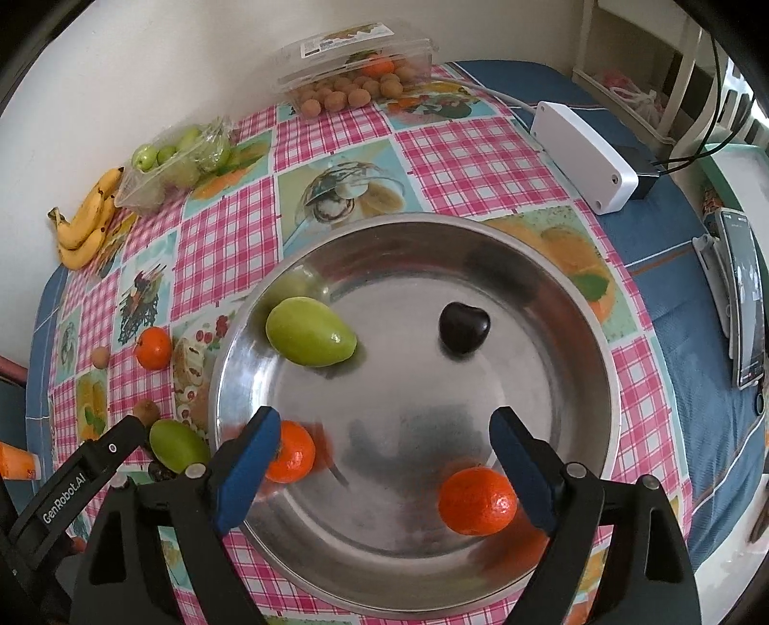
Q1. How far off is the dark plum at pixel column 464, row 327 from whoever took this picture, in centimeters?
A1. 15.9

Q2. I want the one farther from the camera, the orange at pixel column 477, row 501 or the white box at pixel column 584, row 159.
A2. white box

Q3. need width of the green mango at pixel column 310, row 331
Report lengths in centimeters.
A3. 5.1

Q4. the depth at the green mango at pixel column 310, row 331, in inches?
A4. 6.3

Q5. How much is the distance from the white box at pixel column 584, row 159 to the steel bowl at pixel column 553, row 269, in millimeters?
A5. 134

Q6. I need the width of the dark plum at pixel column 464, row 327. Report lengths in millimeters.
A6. 28

